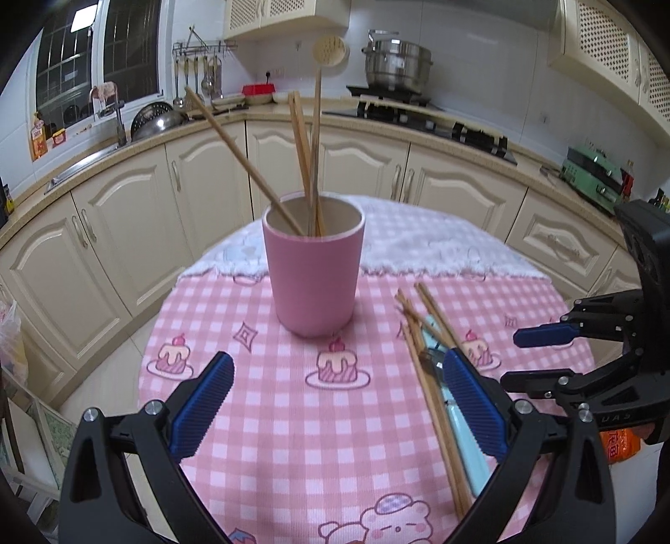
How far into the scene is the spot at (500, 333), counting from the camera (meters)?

Approximately 0.251m.

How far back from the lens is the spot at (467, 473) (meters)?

I'd estimate 0.142m.

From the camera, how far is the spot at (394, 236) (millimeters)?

Its depth is about 374mm.

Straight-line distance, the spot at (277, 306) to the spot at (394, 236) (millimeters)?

Best guess: 218mm.

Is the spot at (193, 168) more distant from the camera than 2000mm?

nope

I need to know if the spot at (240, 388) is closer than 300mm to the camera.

yep

